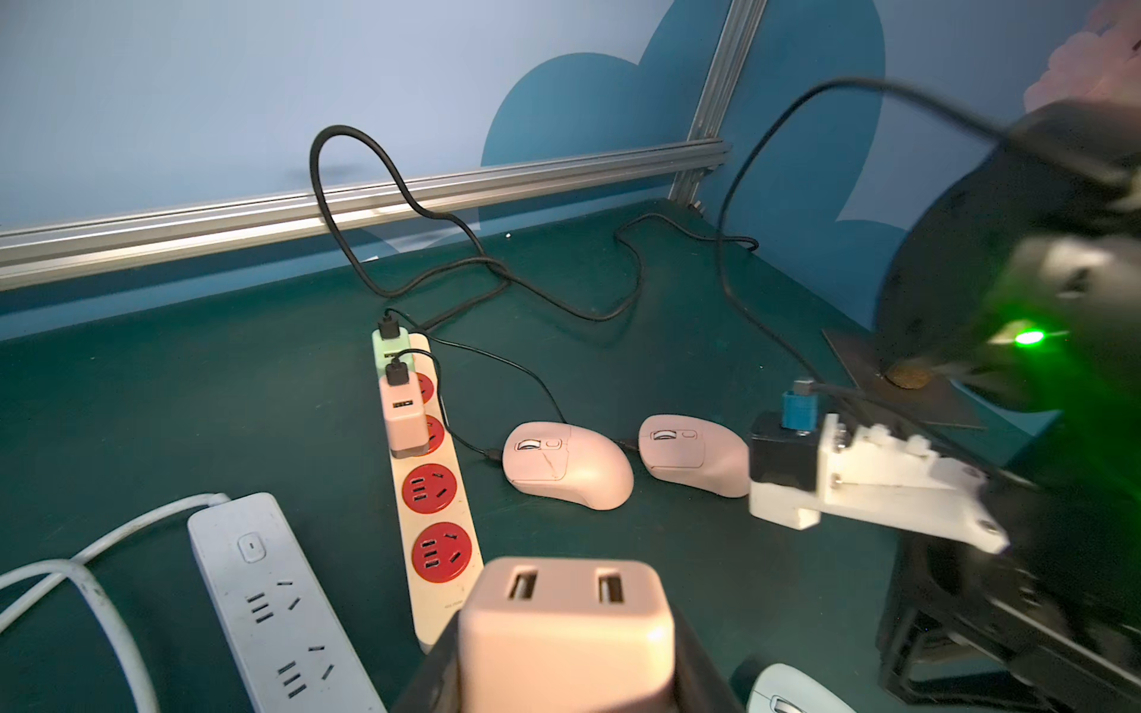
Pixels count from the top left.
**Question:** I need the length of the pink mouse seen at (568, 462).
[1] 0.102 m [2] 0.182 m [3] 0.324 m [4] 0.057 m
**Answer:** [1] 0.102 m

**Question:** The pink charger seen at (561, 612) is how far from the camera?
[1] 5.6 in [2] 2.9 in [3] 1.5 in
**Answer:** [2] 2.9 in

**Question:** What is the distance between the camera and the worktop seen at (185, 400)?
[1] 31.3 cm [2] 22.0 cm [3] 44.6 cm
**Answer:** [1] 31.3 cm

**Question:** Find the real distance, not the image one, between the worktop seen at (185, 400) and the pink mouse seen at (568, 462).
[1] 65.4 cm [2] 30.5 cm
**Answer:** [2] 30.5 cm

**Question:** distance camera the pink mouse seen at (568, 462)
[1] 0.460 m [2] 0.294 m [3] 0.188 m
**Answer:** [2] 0.294 m

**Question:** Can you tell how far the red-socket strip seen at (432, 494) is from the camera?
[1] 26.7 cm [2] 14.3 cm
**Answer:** [1] 26.7 cm

